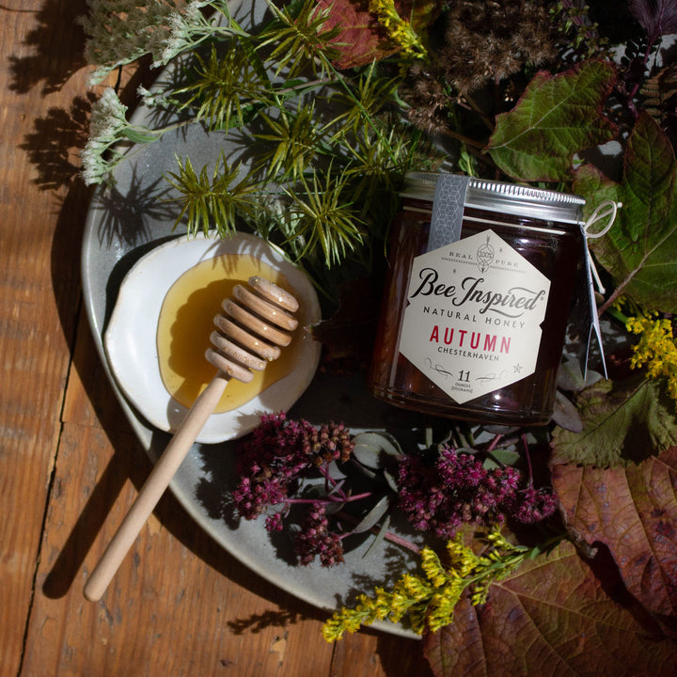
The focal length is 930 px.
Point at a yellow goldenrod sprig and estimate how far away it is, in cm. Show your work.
Location: (433, 588)
Edge pixels: (324, 635), (539, 550)
Span in pixels = √((539 − 324)² + (635 − 550)²) = 231 px
True span ≈ 9.9 cm
Distance = focal length × true span / span in pixels = 930 × 9.9 / 231 = 39.9 cm
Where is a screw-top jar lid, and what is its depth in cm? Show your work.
Location: (503, 196)
Edge pixels: (405, 183), (580, 210)
Span in pixels = √((580 − 405)² + (210 − 183)²) = 177 px
True span ≈ 7.0 cm
Distance = focal length × true span / span in pixels = 930 × 7.0 / 177 = 36.8 cm
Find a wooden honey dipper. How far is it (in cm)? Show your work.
Location: (230, 358)
Edge pixels: (86, 595), (278, 288)
Span in pixels = √((278 − 86)² + (595 − 288)²) = 362 px
True span ≈ 15.8 cm
Distance = focal length × true span / span in pixels = 930 × 15.8 / 362 = 40.6 cm
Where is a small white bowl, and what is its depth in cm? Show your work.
Location: (143, 335)
Edge pixels: (109, 323), (320, 350)
Span in pixels = √((320 − 109)² + (350 − 323)²) = 213 px
True span ≈ 9.7 cm
Distance = focal length × true span / span in pixels = 930 × 9.7 / 213 = 42.4 cm
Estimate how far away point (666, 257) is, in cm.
39.6
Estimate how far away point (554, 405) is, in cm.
40.0
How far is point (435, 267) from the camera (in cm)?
37.0
